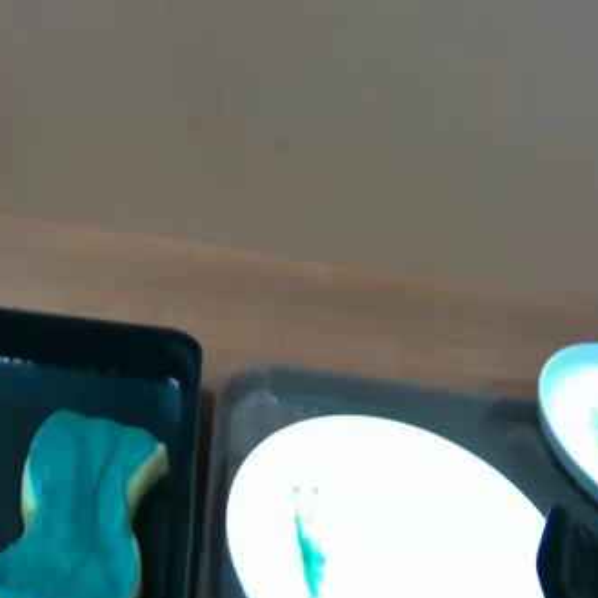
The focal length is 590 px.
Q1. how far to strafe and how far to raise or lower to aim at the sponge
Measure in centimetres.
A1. left by 8.0; down by 13.5

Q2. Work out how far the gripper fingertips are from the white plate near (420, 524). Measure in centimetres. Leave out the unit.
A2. 28.0

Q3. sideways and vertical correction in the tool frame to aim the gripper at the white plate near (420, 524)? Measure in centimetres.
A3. right by 10.2; down by 18.1

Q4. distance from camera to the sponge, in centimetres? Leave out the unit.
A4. 24.5

